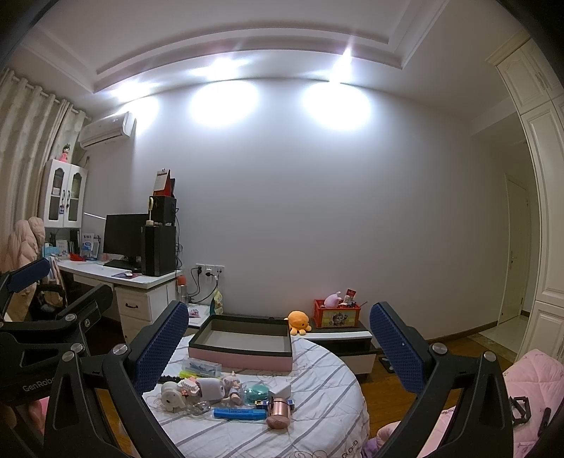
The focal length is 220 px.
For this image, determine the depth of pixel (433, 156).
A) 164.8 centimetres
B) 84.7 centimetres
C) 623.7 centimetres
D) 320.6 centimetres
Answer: A)
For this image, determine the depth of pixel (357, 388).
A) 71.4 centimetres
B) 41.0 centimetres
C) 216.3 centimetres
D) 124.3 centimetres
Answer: B)
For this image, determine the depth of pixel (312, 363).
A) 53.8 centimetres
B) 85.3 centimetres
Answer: A)
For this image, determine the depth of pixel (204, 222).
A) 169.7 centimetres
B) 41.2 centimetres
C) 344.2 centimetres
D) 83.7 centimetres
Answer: A)
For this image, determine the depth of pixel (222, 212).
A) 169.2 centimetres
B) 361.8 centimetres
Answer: A)
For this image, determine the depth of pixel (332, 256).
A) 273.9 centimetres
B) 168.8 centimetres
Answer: B)
